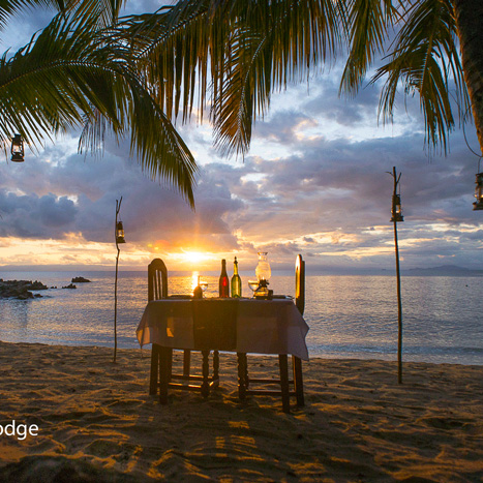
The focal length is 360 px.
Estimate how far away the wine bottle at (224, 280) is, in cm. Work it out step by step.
Endpoints: (224, 258), (224, 297)
Physical size: about 37.6 cm
Apparent size = 297 - 258 = 39 px
Depth = focal length * physical size / apparent size = 360 * 37.6 / 39 = 347.1 cm
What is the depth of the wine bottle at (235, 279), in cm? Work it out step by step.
Endpoints: (235, 256), (235, 297)
Physical size: about 39.4 cm
Apparent size = 297 - 256 = 41 px
Depth = focal length * physical size / apparent size = 360 * 39.4 / 41 = 346.0 cm
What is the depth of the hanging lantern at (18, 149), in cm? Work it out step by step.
Endpoints: (17, 133), (17, 162)
Physical size: about 40.9 cm
Apparent size = 162 - 133 = 29 px
Depth = focal length * physical size / apparent size = 360 * 40.9 / 29 = 507.7 cm
